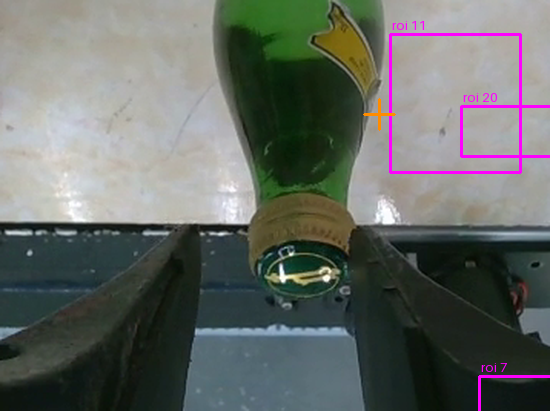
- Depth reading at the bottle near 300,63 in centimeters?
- 18.1 cm
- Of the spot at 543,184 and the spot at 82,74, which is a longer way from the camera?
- the spot at 543,184
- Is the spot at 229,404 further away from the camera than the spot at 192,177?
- yes
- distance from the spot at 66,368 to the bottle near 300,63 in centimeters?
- 13.1 cm
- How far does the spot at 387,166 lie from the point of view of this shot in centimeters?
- 38.3 cm
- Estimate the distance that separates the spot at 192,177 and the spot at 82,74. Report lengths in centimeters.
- 9.7 cm
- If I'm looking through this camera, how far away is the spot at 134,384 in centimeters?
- 8.8 cm
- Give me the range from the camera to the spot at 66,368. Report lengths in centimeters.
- 7.0 cm
